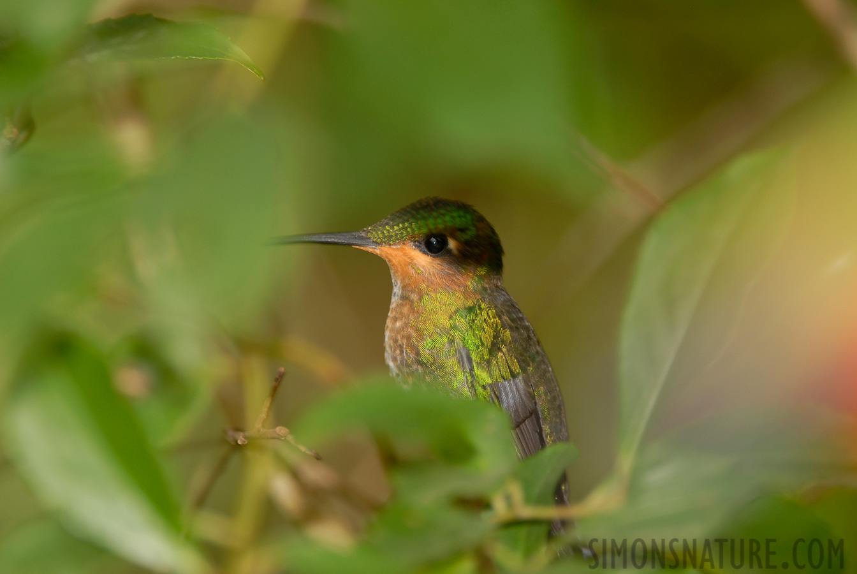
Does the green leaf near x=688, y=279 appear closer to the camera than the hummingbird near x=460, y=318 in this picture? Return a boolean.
True
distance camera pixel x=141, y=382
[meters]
0.191 meters.
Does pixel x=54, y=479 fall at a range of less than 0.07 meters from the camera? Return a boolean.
False
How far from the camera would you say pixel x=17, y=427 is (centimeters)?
15.0 centimeters.
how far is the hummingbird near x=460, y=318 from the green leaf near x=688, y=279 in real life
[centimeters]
4.0 centimeters.
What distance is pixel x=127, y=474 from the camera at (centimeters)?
14.4 centimeters.
